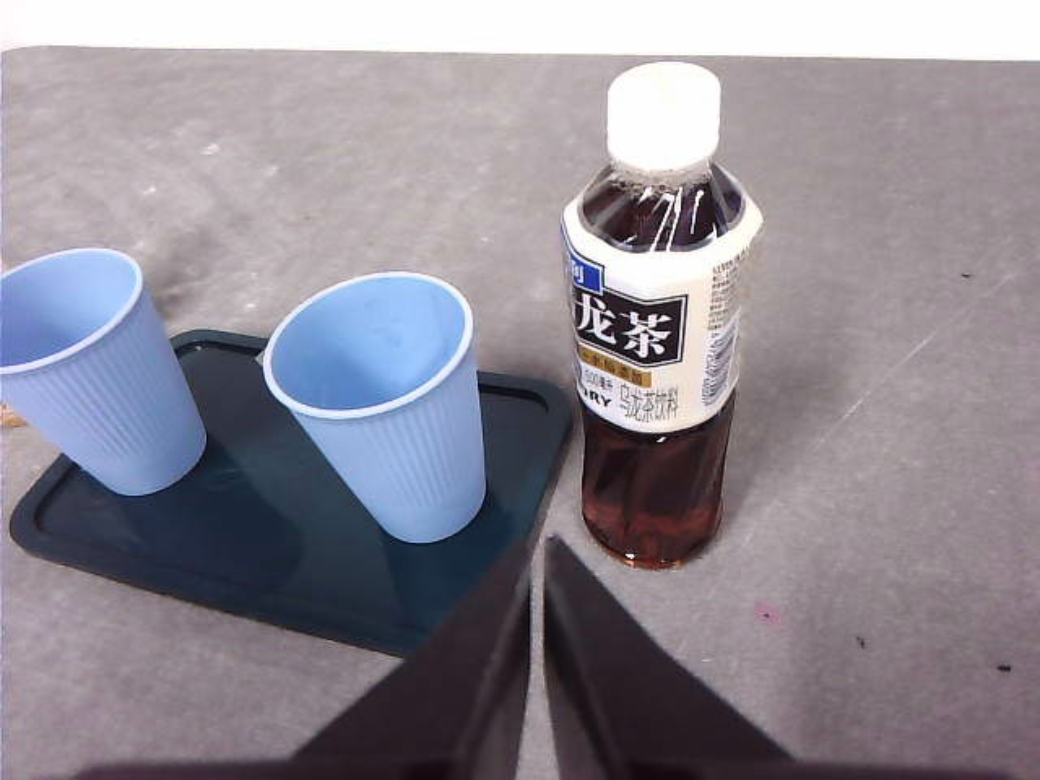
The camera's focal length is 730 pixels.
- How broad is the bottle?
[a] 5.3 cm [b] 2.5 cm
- [a]
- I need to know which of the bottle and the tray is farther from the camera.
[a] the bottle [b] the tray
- [b]
